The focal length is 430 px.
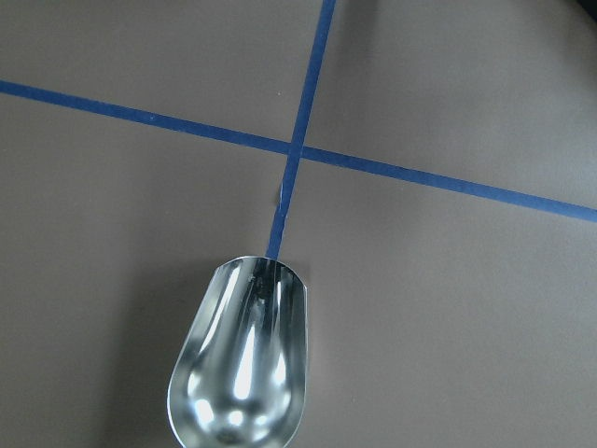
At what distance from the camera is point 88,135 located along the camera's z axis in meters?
0.346

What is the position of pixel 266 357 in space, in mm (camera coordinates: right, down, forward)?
(-25, 101, 321)

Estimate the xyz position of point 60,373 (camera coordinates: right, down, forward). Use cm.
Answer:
(-19.1, 12.1, 34.4)

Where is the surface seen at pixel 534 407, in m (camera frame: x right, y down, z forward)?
(0.187, 0.148, 0.343)

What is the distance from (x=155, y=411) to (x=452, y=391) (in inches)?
9.36

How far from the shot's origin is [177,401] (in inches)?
12.10

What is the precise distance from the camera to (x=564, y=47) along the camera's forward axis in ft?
1.135

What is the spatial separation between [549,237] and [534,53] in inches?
5.84

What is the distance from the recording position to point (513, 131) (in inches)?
13.60

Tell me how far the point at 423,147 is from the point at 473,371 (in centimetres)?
18.3

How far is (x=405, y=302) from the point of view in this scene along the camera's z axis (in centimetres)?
34.4

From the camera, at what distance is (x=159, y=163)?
34.6cm

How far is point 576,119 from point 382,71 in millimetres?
160

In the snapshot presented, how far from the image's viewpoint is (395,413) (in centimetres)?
34.4

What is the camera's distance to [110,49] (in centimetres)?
34.6

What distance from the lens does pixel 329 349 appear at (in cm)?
34.4

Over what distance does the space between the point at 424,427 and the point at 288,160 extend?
9.44 inches

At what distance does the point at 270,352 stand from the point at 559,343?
23.1 centimetres
